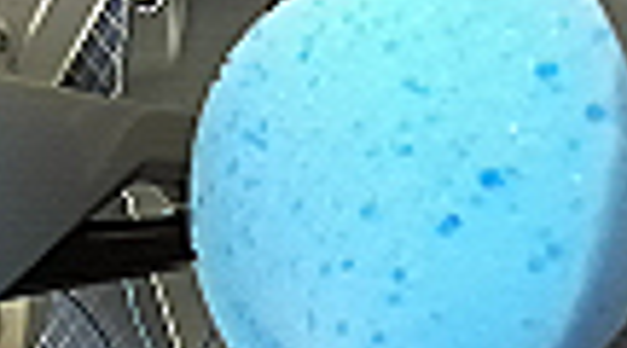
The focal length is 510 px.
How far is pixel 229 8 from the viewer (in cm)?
58.0

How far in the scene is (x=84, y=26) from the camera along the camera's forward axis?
44.06 inches

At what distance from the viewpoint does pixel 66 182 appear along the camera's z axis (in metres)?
0.172

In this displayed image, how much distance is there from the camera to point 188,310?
541mm

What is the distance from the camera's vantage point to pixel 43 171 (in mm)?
163

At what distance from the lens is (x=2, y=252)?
15.5 centimetres

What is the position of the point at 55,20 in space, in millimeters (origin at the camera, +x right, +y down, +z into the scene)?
(-571, -339, 1155)

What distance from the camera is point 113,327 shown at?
1013 mm

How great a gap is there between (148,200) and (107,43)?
0.618 m

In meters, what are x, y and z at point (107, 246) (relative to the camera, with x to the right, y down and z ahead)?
(-0.084, 0.030, 0.207)

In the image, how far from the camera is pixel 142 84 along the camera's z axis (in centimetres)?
63.3
